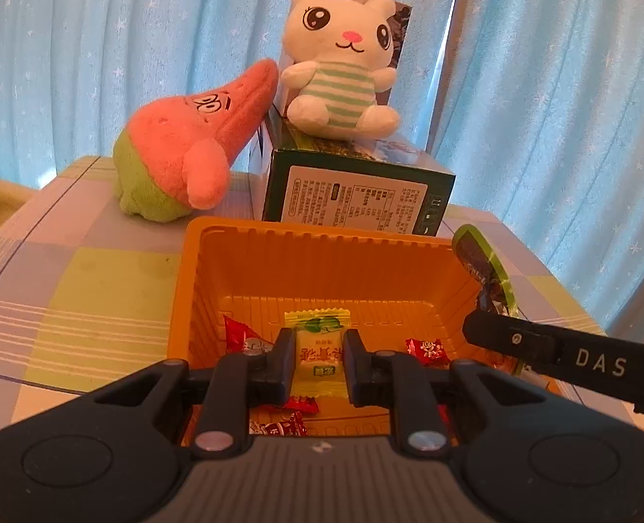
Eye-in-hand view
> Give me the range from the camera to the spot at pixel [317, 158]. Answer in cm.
It's roughly 33.2 cm from the lens.
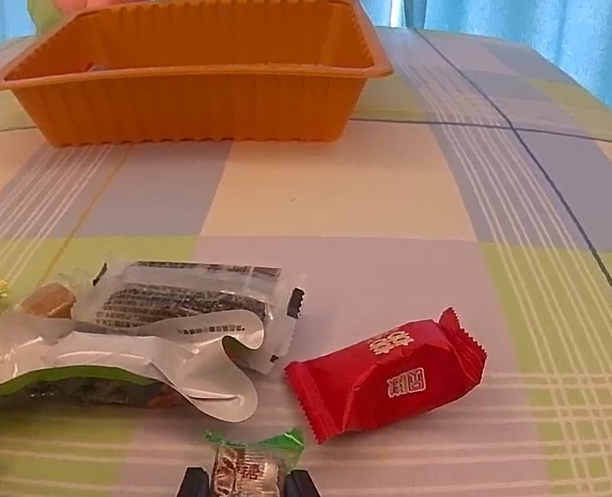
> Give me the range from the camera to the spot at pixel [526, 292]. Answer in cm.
It's roughly 26.3 cm from the lens.
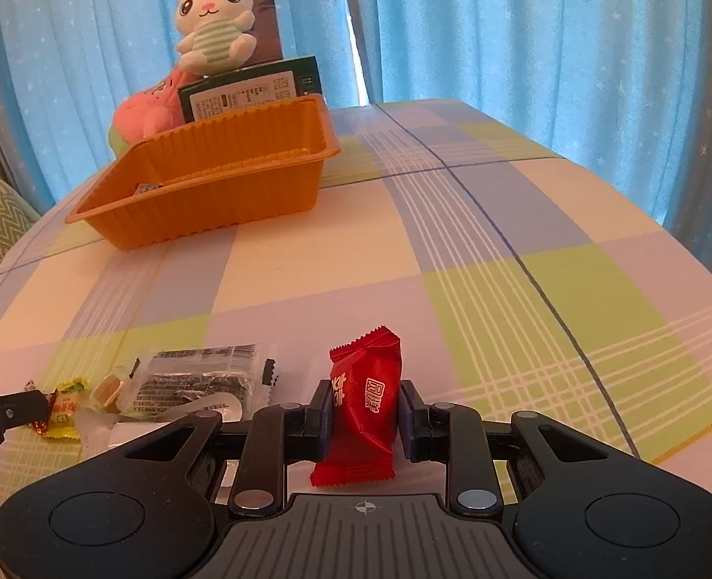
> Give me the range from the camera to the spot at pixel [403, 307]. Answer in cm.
It's roughly 23.1 cm from the lens.
